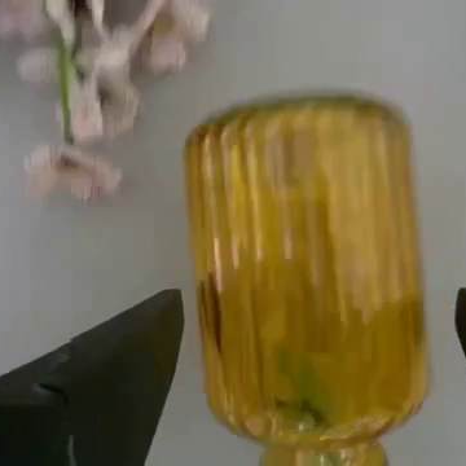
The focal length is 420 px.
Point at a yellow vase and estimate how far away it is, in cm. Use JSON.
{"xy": [302, 212], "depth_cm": 8.7}
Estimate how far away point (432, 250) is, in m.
0.14
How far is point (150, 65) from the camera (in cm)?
13.6
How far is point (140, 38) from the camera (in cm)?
12.9
